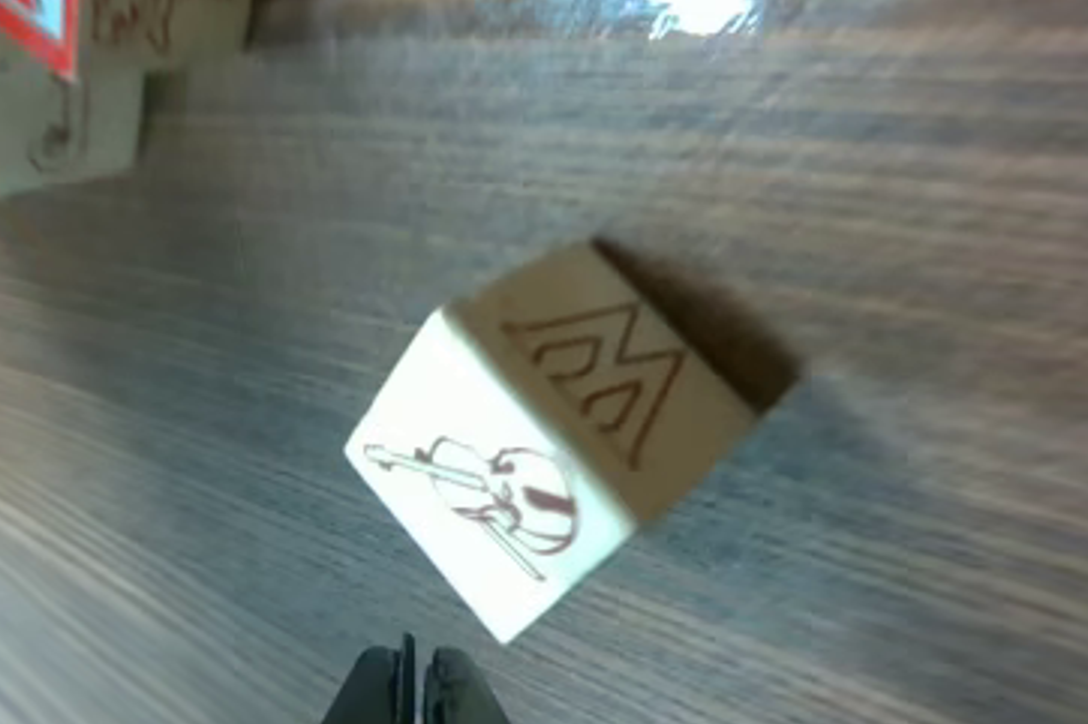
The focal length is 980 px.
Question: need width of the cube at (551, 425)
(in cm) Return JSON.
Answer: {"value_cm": 3.8}

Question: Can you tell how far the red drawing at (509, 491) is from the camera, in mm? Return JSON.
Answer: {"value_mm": 104}

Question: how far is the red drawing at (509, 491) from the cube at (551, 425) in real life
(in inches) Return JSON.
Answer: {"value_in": 0.4}

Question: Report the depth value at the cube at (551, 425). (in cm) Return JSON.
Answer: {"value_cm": 9.9}

